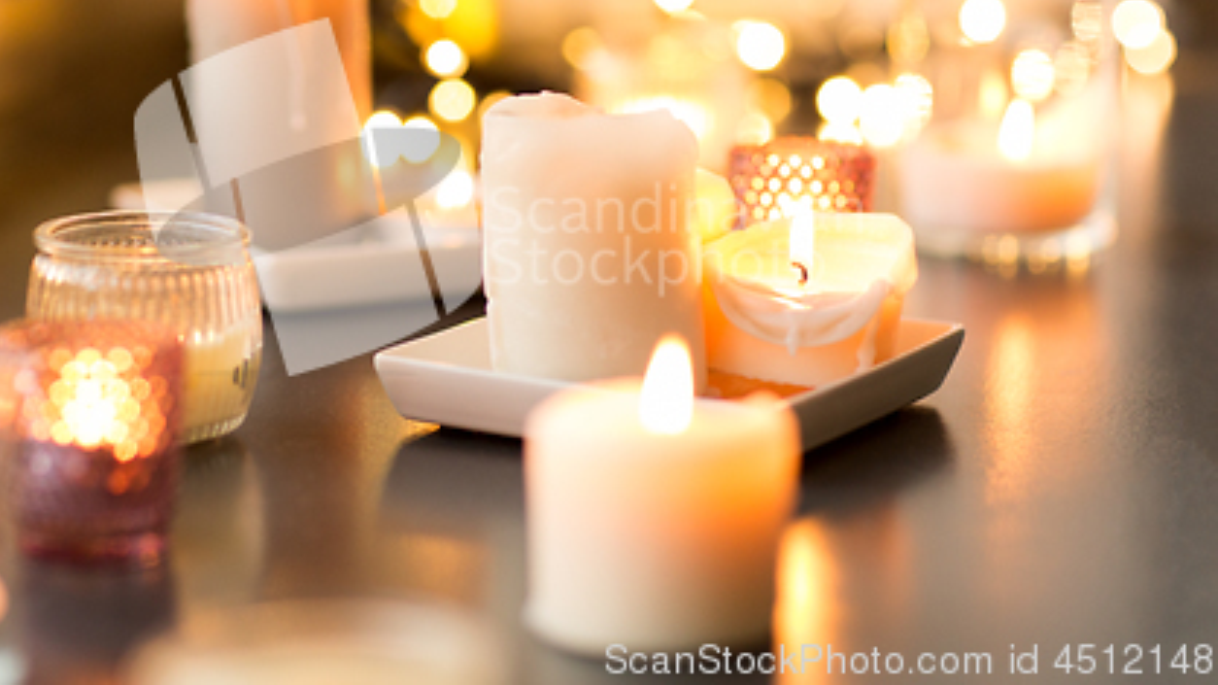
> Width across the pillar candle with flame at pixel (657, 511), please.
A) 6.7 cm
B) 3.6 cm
A) 6.7 cm
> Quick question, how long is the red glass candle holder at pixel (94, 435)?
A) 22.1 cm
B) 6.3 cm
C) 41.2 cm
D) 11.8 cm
B) 6.3 cm
